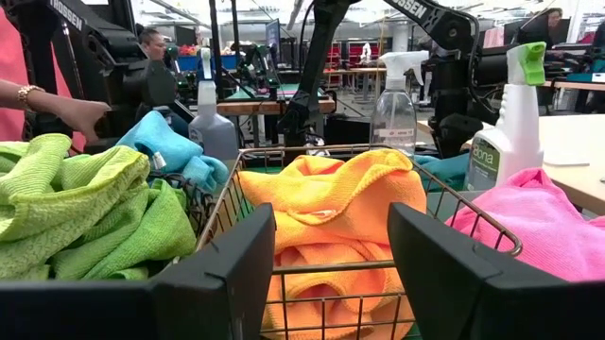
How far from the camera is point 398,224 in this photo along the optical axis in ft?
0.314

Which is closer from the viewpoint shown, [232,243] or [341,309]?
[232,243]

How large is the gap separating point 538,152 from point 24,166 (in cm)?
58.4

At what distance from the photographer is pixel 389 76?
1.712ft

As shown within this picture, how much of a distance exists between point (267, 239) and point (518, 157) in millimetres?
472

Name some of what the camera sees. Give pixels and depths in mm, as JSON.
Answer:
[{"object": "green-capped spray bottle", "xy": [508, 119], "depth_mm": 432}]

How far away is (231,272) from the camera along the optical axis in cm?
6.2

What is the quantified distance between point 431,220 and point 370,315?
0.571 ft

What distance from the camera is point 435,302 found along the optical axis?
0.250 ft

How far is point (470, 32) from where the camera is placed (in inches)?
20.15

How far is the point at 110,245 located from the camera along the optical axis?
234 mm

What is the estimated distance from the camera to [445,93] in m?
0.554

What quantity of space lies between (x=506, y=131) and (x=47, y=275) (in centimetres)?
53.0

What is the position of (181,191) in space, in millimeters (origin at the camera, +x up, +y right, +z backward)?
(-26, -140, -358)

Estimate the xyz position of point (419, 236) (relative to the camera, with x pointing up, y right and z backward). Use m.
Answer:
(-0.018, 0.032, -0.082)

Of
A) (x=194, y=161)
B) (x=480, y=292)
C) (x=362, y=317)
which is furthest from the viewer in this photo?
(x=194, y=161)

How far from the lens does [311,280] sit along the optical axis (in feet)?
0.749

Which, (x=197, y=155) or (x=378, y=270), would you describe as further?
(x=197, y=155)
